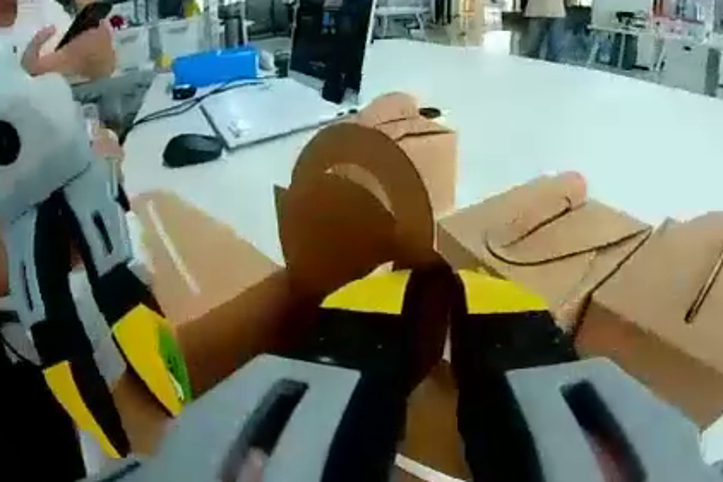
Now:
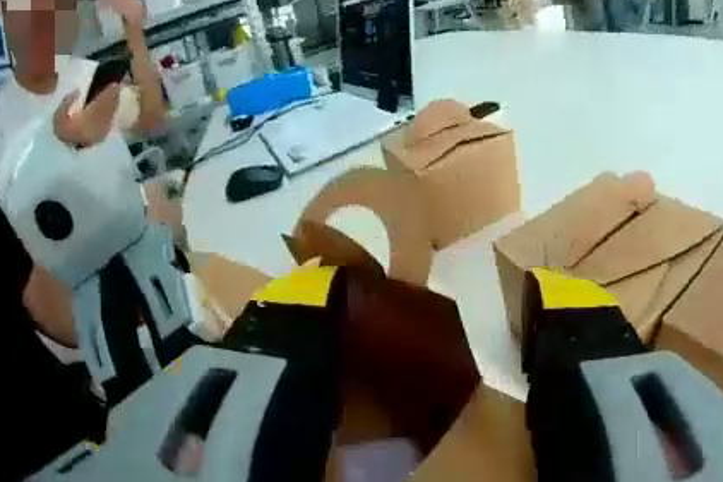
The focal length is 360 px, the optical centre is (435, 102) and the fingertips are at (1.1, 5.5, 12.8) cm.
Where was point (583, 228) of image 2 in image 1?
[519, 217]
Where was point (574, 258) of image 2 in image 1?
[510, 239]
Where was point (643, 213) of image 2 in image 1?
[575, 210]
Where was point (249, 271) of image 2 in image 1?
[196, 213]
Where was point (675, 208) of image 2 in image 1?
[605, 211]
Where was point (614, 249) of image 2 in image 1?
[547, 236]
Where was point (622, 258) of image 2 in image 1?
[555, 243]
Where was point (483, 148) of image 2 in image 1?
[428, 142]
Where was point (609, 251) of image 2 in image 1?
[542, 237]
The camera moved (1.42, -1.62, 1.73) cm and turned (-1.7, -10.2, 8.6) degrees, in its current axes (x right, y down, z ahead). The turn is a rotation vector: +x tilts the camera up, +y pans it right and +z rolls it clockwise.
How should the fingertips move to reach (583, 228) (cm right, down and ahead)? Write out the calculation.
Same point in image 1: (519, 217)
Lens distortion: too large to triangulate
Depth by eye ≈ 16.7 cm
Right of the camera ≈ 7.7 cm
Down from the camera ≈ 6.6 cm
From the fingertips = (right, down, depth) - fingertips = (7.7, 6.6, 16.7) - (1.1, 5.5, 12.8) = (6.6, 1.1, 3.9) cm
Between the fingers? no
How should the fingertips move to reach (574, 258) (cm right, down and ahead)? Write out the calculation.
Same point in image 1: (510, 239)
Lens distortion: too large to triangulate
Depth by eye ≈ 15.0 cm
Right of the camera ≈ 6.6 cm
Down from the camera ≈ 7.4 cm
From the fingertips = (right, down, depth) - fingertips = (6.6, 7.4, 15.0) - (1.1, 5.5, 12.8) = (5.5, 1.9, 2.2) cm
Between the fingers? no
